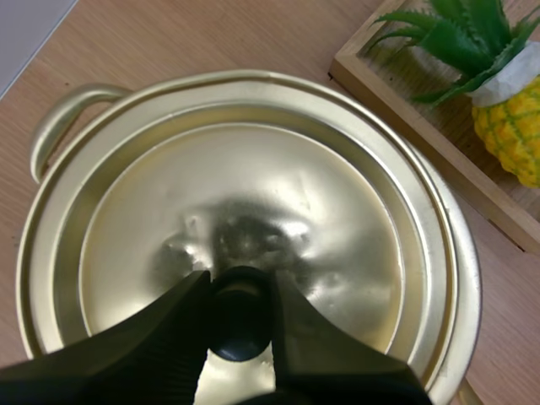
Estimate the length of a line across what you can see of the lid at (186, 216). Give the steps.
True span ≈ 16.3 cm
Opposite edges: (34, 203), (452, 239)
Span in pixels = sqrt((452 - 34)^2 + (239 - 203)^2) = 420 px
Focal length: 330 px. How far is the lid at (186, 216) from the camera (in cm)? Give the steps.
Distance from the camera = focal length * true span / span in pixels = 330 * 16.3 / 420 = 12.8 cm
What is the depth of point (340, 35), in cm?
19.5
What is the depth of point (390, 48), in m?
0.185
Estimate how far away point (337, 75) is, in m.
0.188
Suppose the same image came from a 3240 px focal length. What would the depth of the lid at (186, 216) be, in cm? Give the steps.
Distance from the camera = focal length * true span / span in pixels = 3240 * 16.3 / 420 = 125.7 cm
